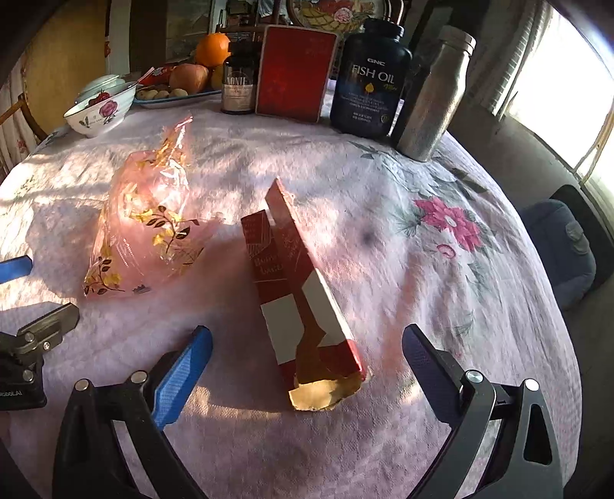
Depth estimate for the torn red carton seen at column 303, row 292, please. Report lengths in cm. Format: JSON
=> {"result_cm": 11.0}
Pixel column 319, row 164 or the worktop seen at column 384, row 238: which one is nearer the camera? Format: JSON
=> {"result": "worktop seen at column 384, row 238"}
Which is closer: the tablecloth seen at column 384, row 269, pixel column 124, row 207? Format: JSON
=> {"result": "pixel column 124, row 207"}
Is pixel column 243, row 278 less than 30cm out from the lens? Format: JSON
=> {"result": true}
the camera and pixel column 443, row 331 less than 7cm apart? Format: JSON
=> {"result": false}
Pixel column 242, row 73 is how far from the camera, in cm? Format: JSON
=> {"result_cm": 24.0}
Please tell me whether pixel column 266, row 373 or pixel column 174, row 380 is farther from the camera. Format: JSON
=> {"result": "pixel column 266, row 373"}
